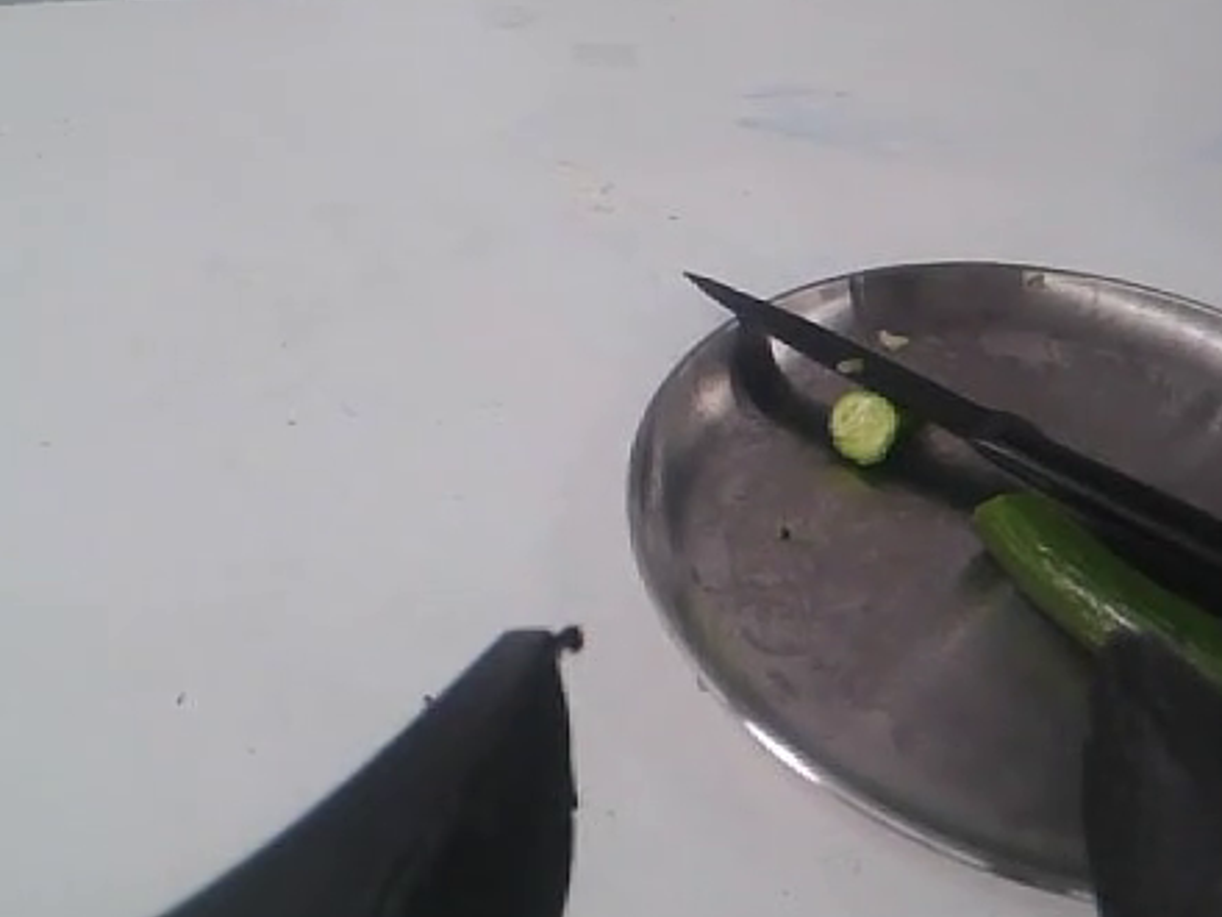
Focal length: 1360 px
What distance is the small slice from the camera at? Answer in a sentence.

The z-distance from the camera to the small slice is 39.4 cm.

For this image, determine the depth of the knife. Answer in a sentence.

The camera sees the knife at a depth of 37.2 cm.

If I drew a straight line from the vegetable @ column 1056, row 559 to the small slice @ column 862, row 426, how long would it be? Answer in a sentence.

The vector from the vegetable to the small slice has a length of 7.7 cm.

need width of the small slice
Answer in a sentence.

From the image, the width of the small slice is estimated at 2.2 cm.

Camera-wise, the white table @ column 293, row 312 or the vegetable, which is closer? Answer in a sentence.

Looking at the white table and the vegetable, what sits nearer the lens is the vegetable.

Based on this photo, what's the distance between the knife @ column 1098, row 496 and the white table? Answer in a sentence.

The distance from the knife to the white table is 25.8 cm.

